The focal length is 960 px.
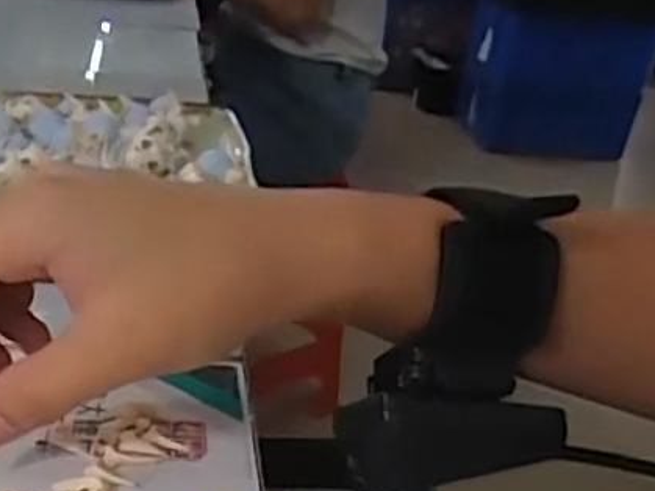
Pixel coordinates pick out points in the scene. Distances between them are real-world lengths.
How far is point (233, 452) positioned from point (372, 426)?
0.157 ft

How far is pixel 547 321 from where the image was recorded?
1.018 feet

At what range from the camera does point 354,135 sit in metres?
1.47

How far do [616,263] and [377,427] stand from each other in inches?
3.48

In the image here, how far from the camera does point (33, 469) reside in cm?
28.3

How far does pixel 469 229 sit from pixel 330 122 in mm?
1164

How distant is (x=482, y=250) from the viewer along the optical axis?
29.1 centimetres

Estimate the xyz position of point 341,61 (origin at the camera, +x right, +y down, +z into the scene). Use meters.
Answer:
(0.012, -0.249, 1.382)

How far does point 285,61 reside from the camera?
53.44 inches

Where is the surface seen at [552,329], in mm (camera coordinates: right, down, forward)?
(69, 28, 312)

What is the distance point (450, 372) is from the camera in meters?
0.31

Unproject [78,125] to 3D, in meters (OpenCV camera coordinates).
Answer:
(-0.133, -0.062, 0.509)

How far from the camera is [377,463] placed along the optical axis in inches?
11.71

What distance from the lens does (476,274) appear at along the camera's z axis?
0.29 meters

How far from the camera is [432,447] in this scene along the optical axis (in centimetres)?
30.2
